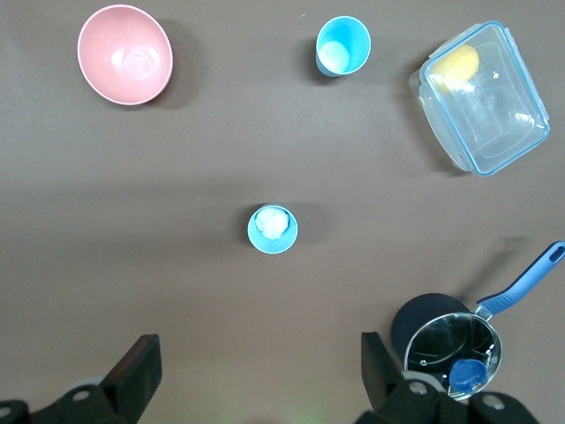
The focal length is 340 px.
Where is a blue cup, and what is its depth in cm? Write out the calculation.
Location: (344, 39)
Edge pixels: (316, 46), (370, 46)
Size in the image = 370 − 316 = 54 px
Real size ≈ 8.3 cm
Distance from the camera = focal length × real size / size in the image = 340 × 8.3 / 54 = 52.3 cm
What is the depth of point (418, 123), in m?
0.583
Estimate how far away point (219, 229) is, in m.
0.609
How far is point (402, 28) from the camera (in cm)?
55.0
